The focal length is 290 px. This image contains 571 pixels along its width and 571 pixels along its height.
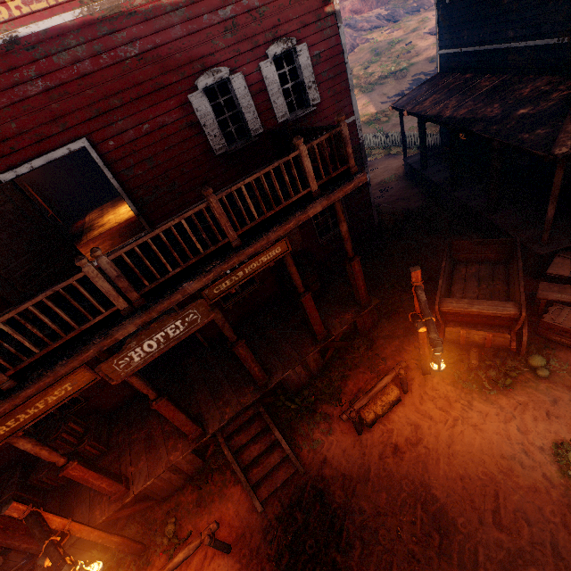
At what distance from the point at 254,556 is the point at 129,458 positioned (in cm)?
379

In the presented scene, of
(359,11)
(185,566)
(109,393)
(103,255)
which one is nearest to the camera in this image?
(103,255)

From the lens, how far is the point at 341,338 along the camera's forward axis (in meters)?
8.59

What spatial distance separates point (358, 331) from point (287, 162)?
5465mm

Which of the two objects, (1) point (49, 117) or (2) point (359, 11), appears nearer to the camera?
(1) point (49, 117)

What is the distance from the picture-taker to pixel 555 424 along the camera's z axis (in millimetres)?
5578

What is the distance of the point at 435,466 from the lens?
5.75 m

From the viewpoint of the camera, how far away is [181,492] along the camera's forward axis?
280 inches

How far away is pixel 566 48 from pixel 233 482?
1363cm

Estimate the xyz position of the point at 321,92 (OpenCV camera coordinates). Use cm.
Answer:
(103, -551, 814)

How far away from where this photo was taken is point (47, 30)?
517 cm

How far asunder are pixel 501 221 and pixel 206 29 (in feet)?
31.7

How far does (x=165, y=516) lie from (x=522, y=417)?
8.27m

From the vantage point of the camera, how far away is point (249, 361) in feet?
22.7

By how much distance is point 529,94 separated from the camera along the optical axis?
7.81 metres

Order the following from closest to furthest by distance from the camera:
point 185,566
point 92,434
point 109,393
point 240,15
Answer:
point 185,566 < point 240,15 < point 92,434 < point 109,393

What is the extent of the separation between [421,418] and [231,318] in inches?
239

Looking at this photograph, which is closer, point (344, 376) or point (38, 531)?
point (38, 531)

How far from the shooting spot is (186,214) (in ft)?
15.0

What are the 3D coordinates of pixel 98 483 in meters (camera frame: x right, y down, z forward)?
(-3.98, 4.20, 6.07)

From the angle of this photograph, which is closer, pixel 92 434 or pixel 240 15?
pixel 240 15

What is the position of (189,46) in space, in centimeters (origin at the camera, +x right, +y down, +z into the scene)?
(-211, -525, 628)

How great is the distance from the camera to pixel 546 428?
220 inches
